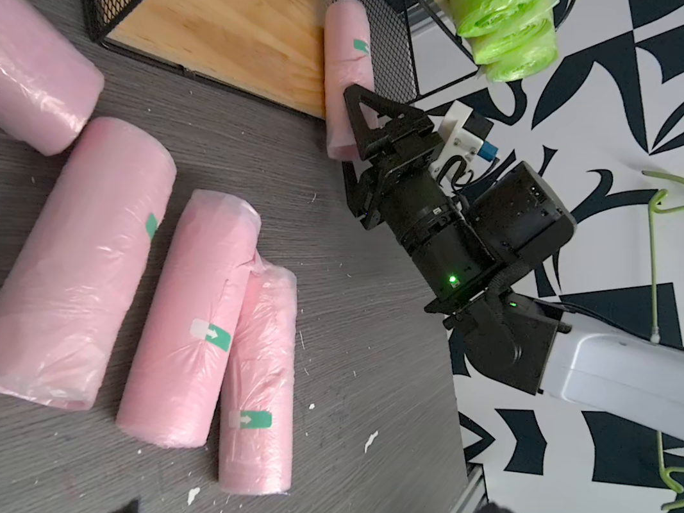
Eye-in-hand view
camera range to point (14,106): 18 cm
farther from viewpoint point (34,315) vs point (537,510): point (537,510)
lens-to-point (641,500) distance: 64 cm
point (317,136) distance to camera: 46 cm
farther one between point (177,6) and point (514,57): point (514,57)
